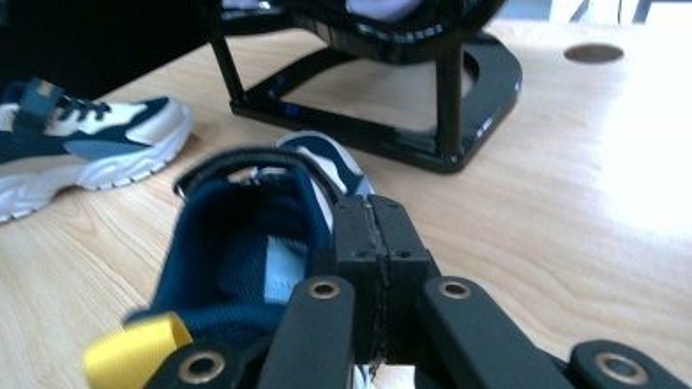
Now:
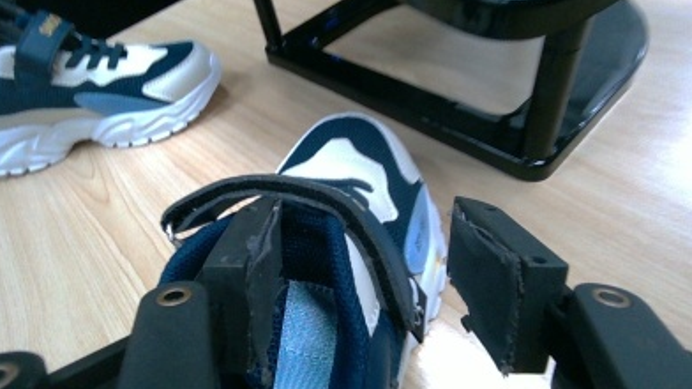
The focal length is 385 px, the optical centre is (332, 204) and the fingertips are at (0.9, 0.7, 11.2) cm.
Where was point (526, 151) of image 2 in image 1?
[442, 151]
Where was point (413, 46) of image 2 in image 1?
[353, 93]
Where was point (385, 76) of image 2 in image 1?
[332, 114]
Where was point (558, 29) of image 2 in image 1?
[443, 53]
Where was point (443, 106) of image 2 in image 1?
[378, 130]
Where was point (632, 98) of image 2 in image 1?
[518, 114]
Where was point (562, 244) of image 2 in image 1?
[476, 215]
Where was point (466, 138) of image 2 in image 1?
[397, 149]
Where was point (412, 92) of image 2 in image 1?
[353, 122]
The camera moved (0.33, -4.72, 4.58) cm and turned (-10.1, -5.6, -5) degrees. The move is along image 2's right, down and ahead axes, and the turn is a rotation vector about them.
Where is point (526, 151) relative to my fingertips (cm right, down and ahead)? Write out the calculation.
In image 1: (442, 151)
Lens distortion: small
Corrected for the turn = (442, 151) rotated by (10.1, 5.6, 5) degrees = (497, 89)
Shift in y = 89 − 151 = -62 px
Pixels from centre = 89 − 204 = -115 px
Depth = (focal length × move down − pixels from centre × move ahead) ÷ shift = (385 × (-4.72) − (-115) × 4.58) ÷ (-62) = (-1817.2 − (-526.7)) ÷ (-62) = -1290.5 ÷ (-62) = 20.8 cm
Right of the camera = (x − centre x) × depth ÷ focal length = (526 − 332) × 20.8 ÷ 385 = 10.5 cm
Down from the camera = (y − centre y) × depth ÷ focal length = (151 − 204) × 20.8 ÷ 385 = -2.9 cm
From the fingertips = (right, down, depth) − fingertips = (10.5, -2.9, 20.8) − (0.9, 0.7, 11.2) = (9.6, -3.6, 9.6) cm
Between the fingers? no
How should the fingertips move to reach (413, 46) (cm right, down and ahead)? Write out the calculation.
In image 1: (353, 93)
Lens distortion: small
Corrected for the turn = (353, 93) rotated by (10.1, 5.6, 5) degrees = (408, 17)
Shift in y = 17 − 46 = -29 px
Pixels from centre = 17 − 204 = -187 px
Depth = (focal length × move down − pixels from centre × move ahead) ÷ shift = (385 × (-4.72) − (-187) × 4.58) ÷ (-29) = (-1817.2 − (-856.46)) ÷ (-29) = -960.74 ÷ (-29) = 33.1 cm
Right of the camera = (x − centre x) × depth ÷ focal length = (413 − 332) × 33.1 ÷ 385 = 7.0 cm
Down from the camera = (y − centre y) × depth ÷ focal length = (46 − 204) × 33.1 ÷ 385 = -13.6 cm
From the fingertips = (right, down, depth) − fingertips = (7.0, -13.6, 33.1) − (0.9, 0.7, 11.2) = (6.1, -14.3, 21.9) cm
Between the fingers? no
